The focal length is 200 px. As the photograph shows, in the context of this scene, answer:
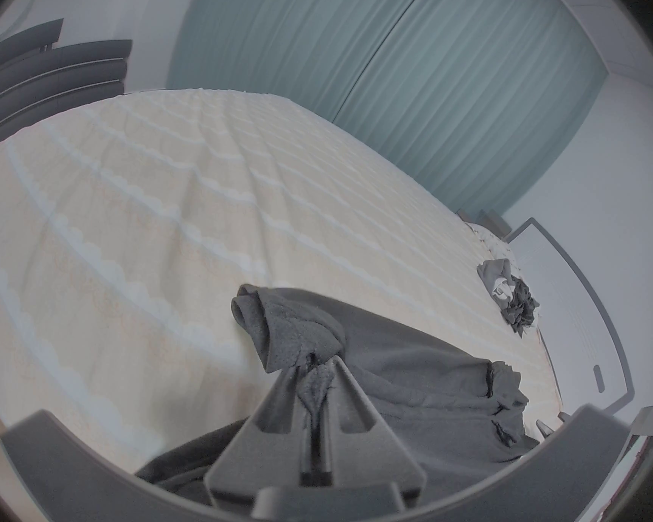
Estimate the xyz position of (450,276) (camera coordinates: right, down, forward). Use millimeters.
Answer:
(296, 39, 429)

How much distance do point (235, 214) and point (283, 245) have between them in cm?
6.3

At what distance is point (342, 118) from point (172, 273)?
62.05 inches

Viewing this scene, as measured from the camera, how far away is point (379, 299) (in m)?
0.24

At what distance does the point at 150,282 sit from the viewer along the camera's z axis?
0.11 metres

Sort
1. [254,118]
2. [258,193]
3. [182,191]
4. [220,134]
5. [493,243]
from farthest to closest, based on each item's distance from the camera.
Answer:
[493,243] → [254,118] → [220,134] → [258,193] → [182,191]

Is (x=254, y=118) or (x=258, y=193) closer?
(x=258, y=193)

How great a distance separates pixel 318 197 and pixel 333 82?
1.40 metres

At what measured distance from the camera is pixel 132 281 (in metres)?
0.10

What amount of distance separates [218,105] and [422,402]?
28.42 inches

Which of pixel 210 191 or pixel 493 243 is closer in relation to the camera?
pixel 210 191

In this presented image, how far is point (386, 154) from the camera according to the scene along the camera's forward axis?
1.38 meters

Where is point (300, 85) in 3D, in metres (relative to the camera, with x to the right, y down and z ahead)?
(-0.174, -1.293, 1.129)

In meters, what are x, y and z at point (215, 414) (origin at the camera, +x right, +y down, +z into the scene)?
(-0.066, 0.094, 0.089)

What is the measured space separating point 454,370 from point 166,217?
0.38 metres

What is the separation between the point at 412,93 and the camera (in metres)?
1.05

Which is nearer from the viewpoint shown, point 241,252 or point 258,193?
point 241,252

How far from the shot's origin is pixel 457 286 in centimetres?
42.4

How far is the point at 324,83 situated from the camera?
1103mm

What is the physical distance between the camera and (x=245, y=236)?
0.617 feet

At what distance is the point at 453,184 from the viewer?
1.43 m

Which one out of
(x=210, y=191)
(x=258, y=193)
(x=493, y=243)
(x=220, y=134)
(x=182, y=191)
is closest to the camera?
(x=182, y=191)

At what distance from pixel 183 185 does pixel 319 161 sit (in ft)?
1.09
